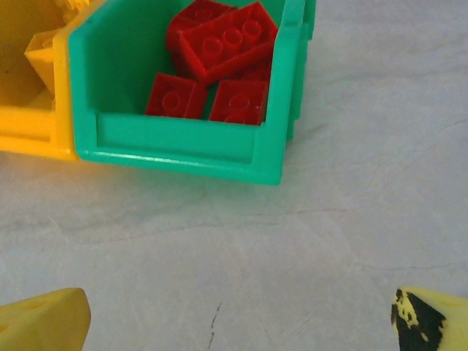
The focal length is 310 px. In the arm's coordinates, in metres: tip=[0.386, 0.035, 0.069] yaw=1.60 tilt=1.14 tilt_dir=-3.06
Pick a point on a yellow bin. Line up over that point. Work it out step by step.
Yellow bin: at (24, 125)
Where the gripper would land: (252, 345)
Gap right in the picture ≈ -0.134 m
Gap up in the picture ≈ 0.117 m
Picture right, in the arm's axes = (cos(yaw), sin(yaw)) = (cos(1.60), sin(1.60)) = (-0.029, 1.000)
Picture up, in the arm's axes = (-sin(yaw), cos(yaw)) = (-1.000, -0.029)
Move = gap right · picture right + gap up · picture up = -0.134 · (-0.029, 1.000) + 0.117 · (-1.000, -0.029) = (-0.113, -0.137) m
Goal = tip + move = (0.386, 0.035) + (-0.113, -0.137) = (0.273, -0.102) m
Length of the move = √((-0.113)² + (-0.137)²) = 0.178 m
Lined up already (within 0.02 m)? 0.178 ≥ 0.02, so no
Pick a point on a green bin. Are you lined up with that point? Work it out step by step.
Green bin: at (185, 149)
Where the gripper would land: (252, 345)
Gap right in the picture ≈ -0.030 m
Gap up in the picture ≈ 0.088 m
Picture right, in the arm's axes = (cos(yaw), sin(yaw)) = (cos(1.60), sin(1.60)) = (-0.029, 1.000)
Picture up, in the arm's axes = (-sin(yaw), cos(yaw)) = (-1.000, -0.029)
Move = gap right · picture right + gap up · picture up = -0.030 · (-0.029, 1.000) + 0.088 · (-1.000, -0.029) = (-0.087, -0.033) m
Goal = tip + move = (0.386, 0.035) + (-0.087, -0.033) = (0.299, 0.002) m
Length of the move = √((-0.087)² + (-0.033)²) = 0.093 m
Lined up (within 0.02 m)? 0.093 ≥ 0.02, so no
